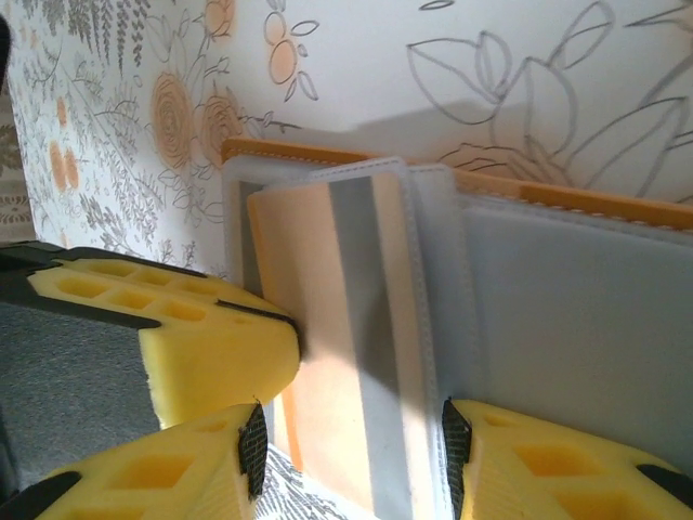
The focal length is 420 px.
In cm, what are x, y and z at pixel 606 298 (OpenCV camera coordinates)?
(4.3, 0.7, 7.1)

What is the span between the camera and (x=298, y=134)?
0.407ft

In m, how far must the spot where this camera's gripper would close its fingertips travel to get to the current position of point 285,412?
0.050

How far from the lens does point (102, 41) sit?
0.217 metres

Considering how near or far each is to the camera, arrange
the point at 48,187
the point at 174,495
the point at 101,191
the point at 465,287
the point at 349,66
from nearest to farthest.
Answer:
the point at 174,495
the point at 465,287
the point at 349,66
the point at 101,191
the point at 48,187

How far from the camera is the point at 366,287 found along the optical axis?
0.307ft

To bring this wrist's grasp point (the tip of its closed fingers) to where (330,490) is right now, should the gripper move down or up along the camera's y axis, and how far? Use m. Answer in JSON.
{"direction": "down", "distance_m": 0.035}

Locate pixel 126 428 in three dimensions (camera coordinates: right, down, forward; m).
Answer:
(-0.047, 0.035, 0.088)

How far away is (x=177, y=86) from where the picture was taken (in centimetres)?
16.9

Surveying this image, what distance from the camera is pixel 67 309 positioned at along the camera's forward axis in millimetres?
85

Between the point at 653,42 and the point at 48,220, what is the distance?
46.7 cm

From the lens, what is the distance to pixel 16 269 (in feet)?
0.348

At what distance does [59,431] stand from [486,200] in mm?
99

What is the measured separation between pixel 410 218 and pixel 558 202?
2.7cm

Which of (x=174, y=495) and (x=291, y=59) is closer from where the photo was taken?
(x=174, y=495)

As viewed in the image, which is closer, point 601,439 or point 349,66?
point 601,439

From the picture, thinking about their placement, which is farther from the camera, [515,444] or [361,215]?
[361,215]

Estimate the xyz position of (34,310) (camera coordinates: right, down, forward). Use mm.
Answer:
(-61, 10, 81)

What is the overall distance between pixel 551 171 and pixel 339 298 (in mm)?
53

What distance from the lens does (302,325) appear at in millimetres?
116

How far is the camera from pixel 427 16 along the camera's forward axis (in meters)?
0.088

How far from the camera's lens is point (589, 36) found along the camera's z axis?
0.226ft

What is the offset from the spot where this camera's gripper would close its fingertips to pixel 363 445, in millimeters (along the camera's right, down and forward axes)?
(2, 13, 16)

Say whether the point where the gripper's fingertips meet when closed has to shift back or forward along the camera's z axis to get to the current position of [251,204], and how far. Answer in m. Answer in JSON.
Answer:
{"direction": "forward", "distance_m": 0.029}

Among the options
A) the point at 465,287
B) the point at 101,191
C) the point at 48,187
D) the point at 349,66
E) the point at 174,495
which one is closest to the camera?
the point at 174,495

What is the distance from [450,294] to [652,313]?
33 millimetres
